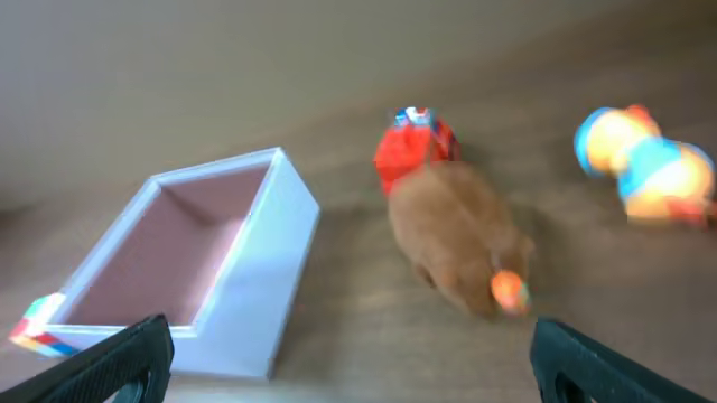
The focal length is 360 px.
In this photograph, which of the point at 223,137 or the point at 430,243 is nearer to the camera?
the point at 430,243

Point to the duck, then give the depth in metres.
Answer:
(644, 168), 0.247 metres

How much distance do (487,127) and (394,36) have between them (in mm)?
208

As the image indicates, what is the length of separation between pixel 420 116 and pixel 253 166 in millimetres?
178

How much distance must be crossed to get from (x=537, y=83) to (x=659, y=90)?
11.8 centimetres

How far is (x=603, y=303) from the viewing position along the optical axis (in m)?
0.241

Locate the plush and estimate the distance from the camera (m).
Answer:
[459, 242], 0.237 m

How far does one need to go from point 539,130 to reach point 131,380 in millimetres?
399

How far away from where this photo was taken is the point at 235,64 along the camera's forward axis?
22.22 inches

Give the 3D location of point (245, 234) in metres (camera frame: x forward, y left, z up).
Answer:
(0.292, 0.088, -0.028)

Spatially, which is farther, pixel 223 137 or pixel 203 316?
pixel 223 137

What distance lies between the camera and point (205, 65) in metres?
0.567

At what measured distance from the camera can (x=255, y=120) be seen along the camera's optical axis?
636 millimetres

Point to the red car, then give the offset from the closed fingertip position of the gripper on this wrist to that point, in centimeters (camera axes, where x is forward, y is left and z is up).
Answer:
(413, 151), offset (22.8, -5.2, 7.8)

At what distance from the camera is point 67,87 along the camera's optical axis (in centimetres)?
61.1

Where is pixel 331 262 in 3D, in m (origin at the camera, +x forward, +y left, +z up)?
(0.359, 0.024, -0.062)

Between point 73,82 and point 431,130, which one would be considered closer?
point 431,130

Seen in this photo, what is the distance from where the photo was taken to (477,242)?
23.4 cm

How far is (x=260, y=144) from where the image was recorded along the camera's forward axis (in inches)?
23.36

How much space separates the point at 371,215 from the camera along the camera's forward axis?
38.4 cm
